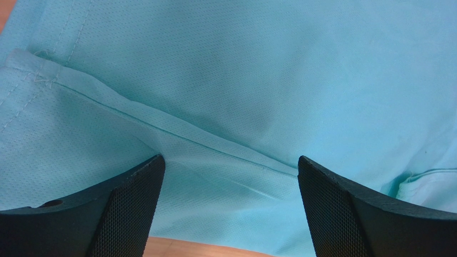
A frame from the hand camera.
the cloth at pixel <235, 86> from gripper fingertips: 49 millimeters
